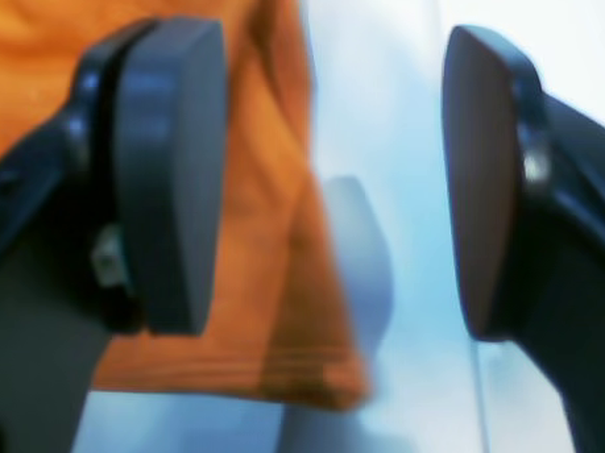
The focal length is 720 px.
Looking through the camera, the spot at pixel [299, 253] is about 188mm away.
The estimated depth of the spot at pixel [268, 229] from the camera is 188mm.
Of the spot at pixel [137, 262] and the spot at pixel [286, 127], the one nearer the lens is the spot at pixel [137, 262].
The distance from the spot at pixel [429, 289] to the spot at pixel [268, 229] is 43mm.
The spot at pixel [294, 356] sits 189mm from the camera.
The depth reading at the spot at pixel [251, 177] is 187mm.
